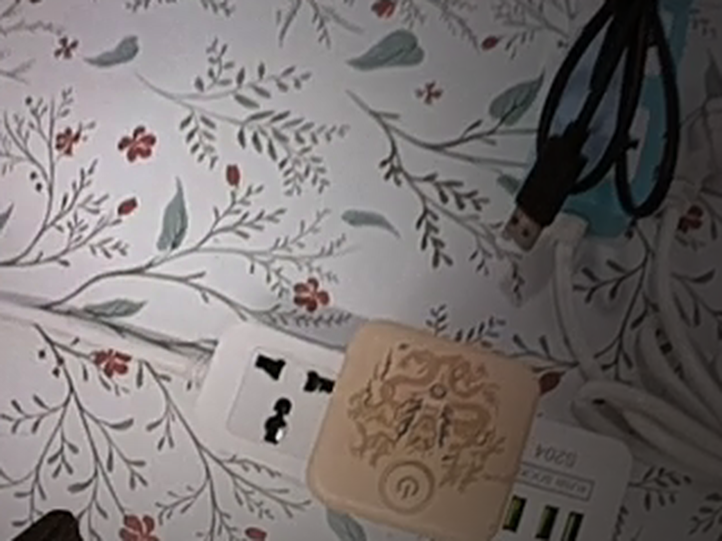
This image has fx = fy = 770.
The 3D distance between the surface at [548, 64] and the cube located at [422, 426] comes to 7.6 in.
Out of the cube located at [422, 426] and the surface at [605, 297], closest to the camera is the cube located at [422, 426].
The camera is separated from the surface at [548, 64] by 13.0 in.
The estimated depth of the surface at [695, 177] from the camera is 12.3 in.
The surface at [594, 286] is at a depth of 12.2 in.
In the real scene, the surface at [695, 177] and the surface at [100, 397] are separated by 10.7 in, point to point.
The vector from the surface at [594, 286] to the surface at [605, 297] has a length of 0.3 in.
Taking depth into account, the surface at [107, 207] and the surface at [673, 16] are 10.3 in apart.
